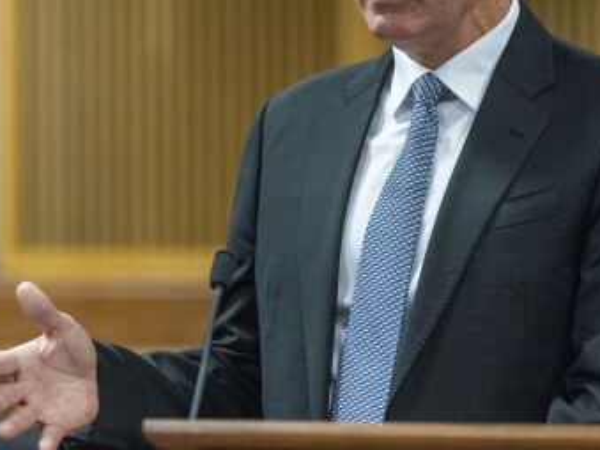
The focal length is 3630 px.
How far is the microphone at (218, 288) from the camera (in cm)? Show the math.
Edges: (227, 251), (190, 419)
True size across the view ≈ 20.7 cm
Size in the image = √((227 - 190)² + (419 - 251)²) = 172 px
Distance = focal length · true size / size in the image = 3630 · 20.7 / 172 = 436.9 cm
